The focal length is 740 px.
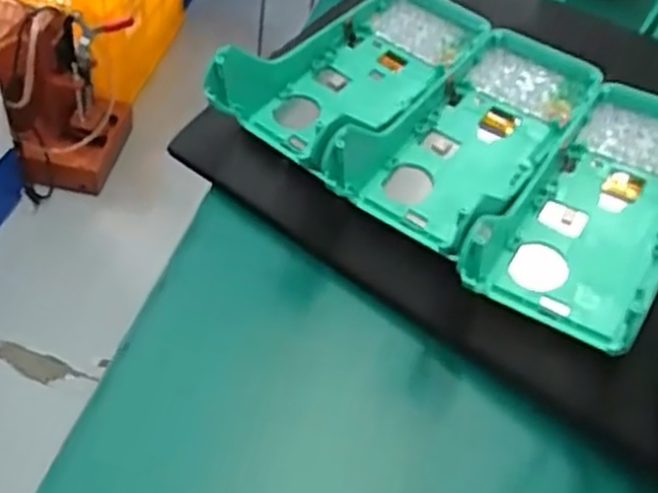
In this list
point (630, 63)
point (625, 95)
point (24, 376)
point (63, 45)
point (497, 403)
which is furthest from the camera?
point (63, 45)

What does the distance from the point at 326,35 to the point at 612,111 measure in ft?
0.558

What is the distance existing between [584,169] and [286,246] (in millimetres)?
165

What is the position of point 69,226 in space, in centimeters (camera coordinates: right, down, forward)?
(-49.6, -3.8, 141.4)

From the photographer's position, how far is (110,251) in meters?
1.424

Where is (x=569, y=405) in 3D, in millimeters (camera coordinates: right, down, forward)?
(109, 72, 334)

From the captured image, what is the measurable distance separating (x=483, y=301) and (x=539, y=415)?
5.9 cm

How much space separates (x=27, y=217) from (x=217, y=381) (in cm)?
110.2

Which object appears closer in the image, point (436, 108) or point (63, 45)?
point (436, 108)

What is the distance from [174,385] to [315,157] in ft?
0.547

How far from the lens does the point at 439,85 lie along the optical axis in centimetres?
41.7

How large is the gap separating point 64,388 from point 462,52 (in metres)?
0.920

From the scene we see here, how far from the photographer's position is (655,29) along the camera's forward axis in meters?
0.457

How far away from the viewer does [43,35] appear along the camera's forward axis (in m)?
1.279

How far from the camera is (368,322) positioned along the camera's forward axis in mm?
385

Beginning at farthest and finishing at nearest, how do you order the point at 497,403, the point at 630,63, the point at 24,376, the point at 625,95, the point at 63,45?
the point at 63,45, the point at 24,376, the point at 630,63, the point at 625,95, the point at 497,403

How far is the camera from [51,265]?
1420mm

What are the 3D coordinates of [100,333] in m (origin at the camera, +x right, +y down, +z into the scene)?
(-0.449, 0.172, 1.449)

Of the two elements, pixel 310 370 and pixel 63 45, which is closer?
pixel 310 370

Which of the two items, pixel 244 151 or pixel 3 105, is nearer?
pixel 244 151

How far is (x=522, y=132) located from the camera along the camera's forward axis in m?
0.410

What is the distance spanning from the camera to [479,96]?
1.411 feet

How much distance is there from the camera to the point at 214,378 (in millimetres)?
425
